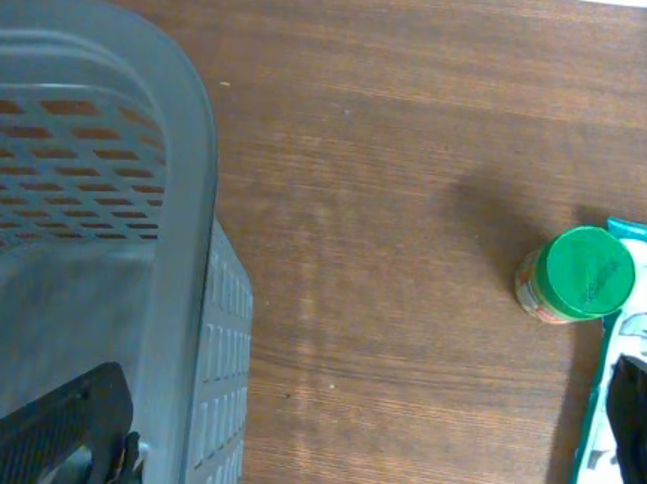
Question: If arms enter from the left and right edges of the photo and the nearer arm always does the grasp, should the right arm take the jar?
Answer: Yes

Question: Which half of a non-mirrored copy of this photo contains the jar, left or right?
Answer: Right

